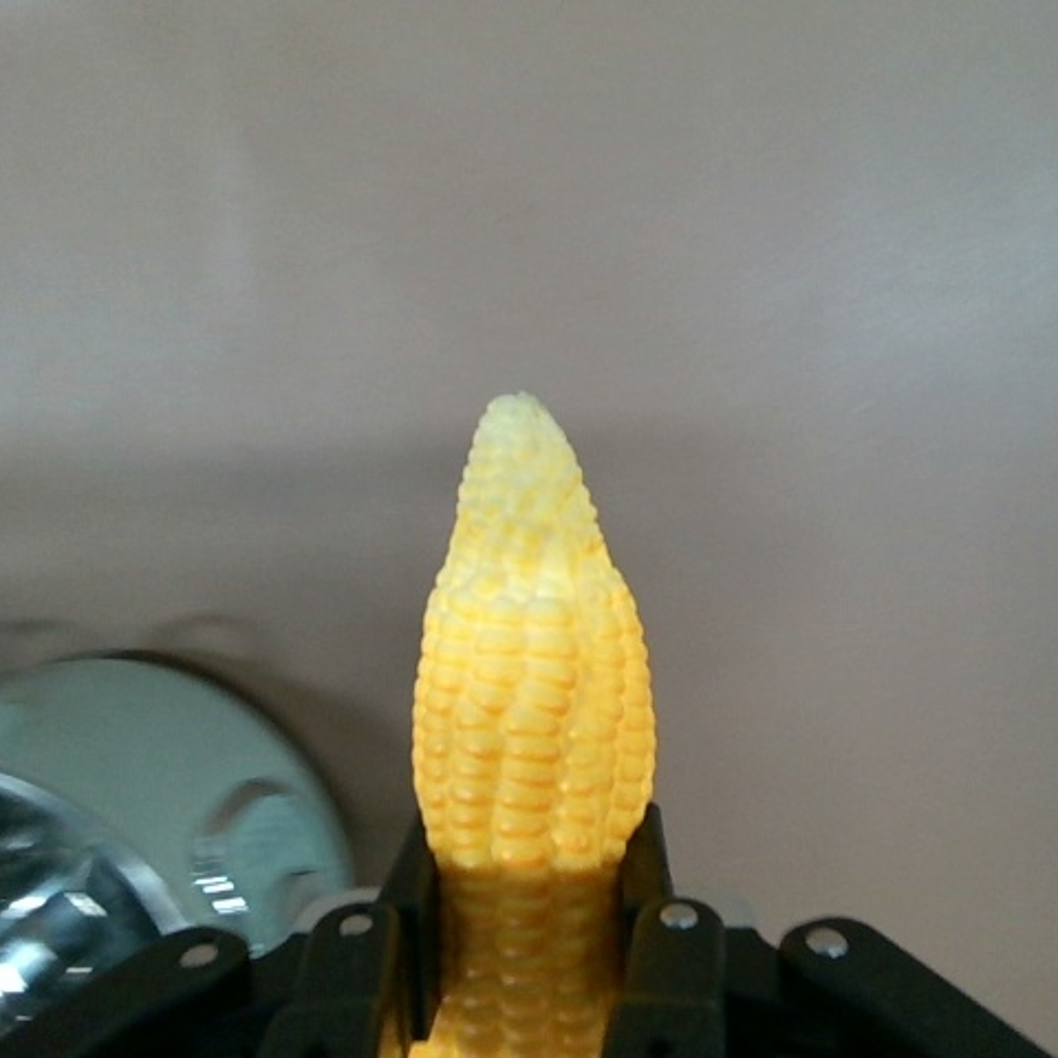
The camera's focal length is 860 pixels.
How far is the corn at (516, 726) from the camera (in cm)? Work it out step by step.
True size ≈ 3.9 cm
Opposite edges: (415, 726), (653, 726)
Size in the image = 653 − 415 = 238 px
Distance from the camera = focal length × true size / size in the image = 860 × 3.9 / 238 = 14.1 cm
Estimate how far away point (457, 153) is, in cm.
38.7
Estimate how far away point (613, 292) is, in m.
0.390
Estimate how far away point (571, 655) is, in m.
0.134
